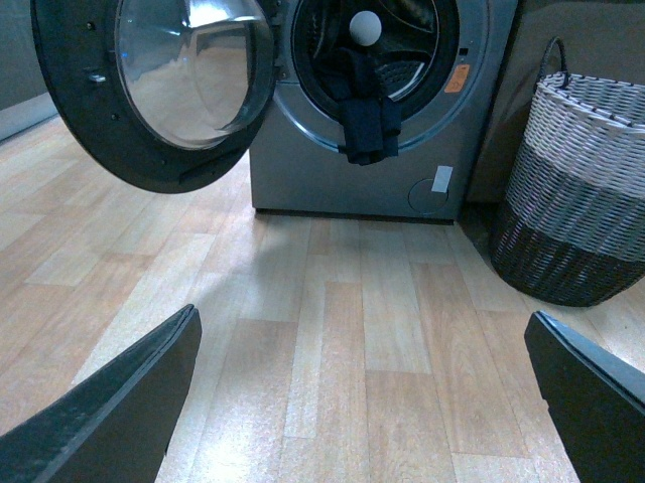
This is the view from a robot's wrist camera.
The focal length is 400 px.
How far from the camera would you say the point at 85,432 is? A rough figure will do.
I'd say 6 centimeters.
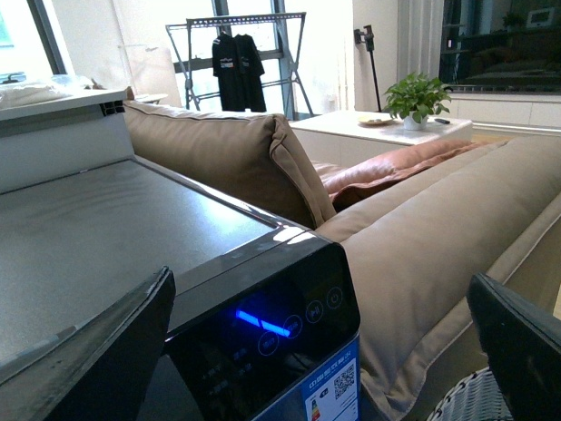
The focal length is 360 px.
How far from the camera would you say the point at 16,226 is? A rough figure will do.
I'd say 41 centimeters.
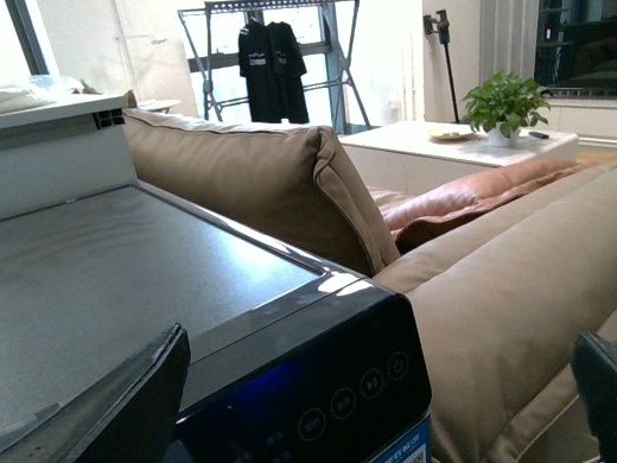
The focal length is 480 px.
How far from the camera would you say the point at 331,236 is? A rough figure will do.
I'd say 70 centimeters.
